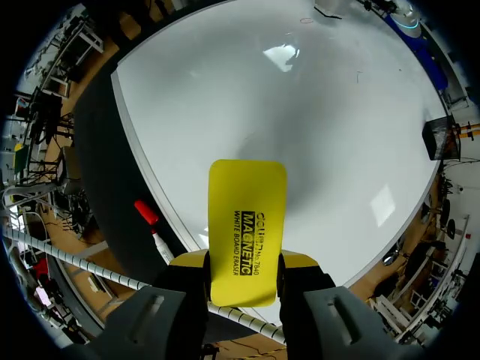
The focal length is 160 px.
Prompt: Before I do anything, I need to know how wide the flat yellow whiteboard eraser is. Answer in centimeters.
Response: The flat yellow whiteboard eraser has a width of 4.5 centimeters.

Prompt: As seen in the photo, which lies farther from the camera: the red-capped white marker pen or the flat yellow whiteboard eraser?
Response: Of the red-capped white marker pen and the flat yellow whiteboard eraser, the one with the larger depth is the red-capped white marker pen.

